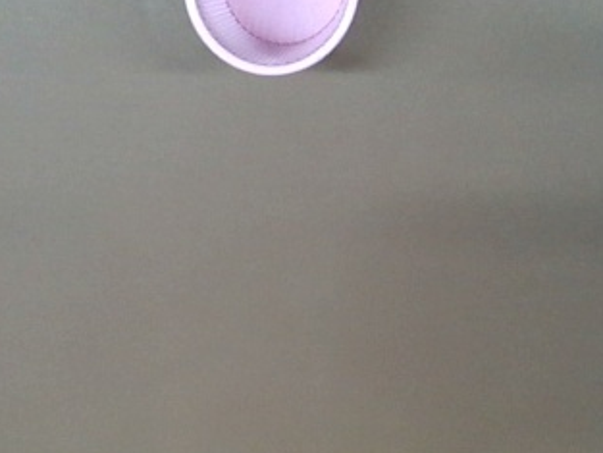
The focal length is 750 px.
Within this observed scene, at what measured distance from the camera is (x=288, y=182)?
1.717 feet

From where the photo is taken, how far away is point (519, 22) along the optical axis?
48.1 cm

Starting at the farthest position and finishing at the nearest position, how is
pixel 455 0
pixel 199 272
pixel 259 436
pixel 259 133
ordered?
pixel 259 436
pixel 199 272
pixel 259 133
pixel 455 0

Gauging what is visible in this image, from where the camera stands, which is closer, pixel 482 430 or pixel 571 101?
pixel 571 101

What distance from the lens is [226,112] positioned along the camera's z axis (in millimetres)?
510

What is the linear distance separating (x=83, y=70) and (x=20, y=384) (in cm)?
26.1

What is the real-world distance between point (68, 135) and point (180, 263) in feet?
0.391

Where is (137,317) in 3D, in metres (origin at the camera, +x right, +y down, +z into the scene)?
(-0.126, 0.070, 0.565)

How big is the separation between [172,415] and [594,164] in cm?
36.7

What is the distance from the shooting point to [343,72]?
497 millimetres

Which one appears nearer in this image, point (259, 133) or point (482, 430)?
point (259, 133)

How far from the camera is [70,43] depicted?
49.9 cm

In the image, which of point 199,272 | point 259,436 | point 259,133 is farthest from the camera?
point 259,436

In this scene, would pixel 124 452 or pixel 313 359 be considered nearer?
pixel 313 359

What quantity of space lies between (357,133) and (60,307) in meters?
0.261

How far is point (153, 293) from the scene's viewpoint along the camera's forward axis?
21.96 inches

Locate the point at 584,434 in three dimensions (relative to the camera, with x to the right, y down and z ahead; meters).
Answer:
(0.220, 0.162, 0.576)

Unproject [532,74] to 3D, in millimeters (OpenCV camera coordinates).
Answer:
(148, -97, 491)

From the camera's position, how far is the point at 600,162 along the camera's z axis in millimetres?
507

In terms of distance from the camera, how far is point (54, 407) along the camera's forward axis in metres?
0.596

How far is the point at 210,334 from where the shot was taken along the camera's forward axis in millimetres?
566

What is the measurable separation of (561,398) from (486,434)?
6.4cm

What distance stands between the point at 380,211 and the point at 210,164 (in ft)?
0.401
